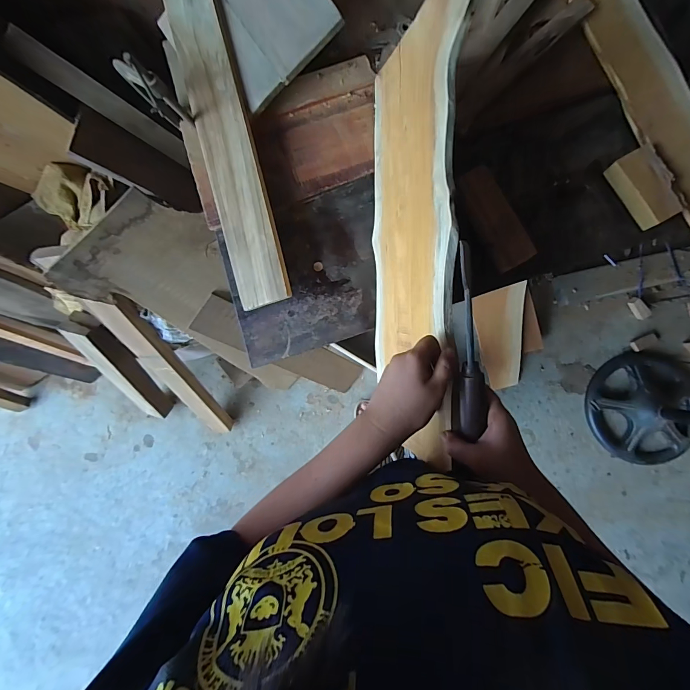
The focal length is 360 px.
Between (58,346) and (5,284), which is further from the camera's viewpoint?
(58,346)

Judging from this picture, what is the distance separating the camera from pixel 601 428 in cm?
128.4

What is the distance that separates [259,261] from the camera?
0.625m

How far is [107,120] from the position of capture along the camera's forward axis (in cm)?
90.8

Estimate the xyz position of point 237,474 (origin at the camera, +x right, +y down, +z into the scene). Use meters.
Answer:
(-0.408, 0.494, 1.456)

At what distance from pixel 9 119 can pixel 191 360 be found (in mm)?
837

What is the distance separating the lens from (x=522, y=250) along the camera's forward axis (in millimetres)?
566

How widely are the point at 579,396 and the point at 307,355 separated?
1.036m

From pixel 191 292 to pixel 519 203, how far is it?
32.91 inches

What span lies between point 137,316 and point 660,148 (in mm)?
1204

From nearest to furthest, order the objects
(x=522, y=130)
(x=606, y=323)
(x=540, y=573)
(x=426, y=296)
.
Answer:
1. (x=540, y=573)
2. (x=426, y=296)
3. (x=522, y=130)
4. (x=606, y=323)

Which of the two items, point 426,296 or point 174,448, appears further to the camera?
point 174,448

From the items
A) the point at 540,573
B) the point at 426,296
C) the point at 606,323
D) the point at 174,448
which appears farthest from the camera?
the point at 174,448

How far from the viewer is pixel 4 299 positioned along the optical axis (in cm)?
112.4

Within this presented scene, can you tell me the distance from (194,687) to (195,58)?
0.848 meters

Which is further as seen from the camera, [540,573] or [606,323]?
[606,323]

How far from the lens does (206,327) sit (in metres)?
1.084

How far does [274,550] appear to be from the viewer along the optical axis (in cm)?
25.8

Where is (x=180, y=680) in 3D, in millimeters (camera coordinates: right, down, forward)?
(-82, 170, 202)

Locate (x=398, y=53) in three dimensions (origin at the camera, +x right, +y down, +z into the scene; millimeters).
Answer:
(85, -461, 526)

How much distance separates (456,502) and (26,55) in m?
1.176

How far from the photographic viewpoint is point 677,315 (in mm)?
1255

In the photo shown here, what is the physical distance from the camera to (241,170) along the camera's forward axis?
24.49 inches
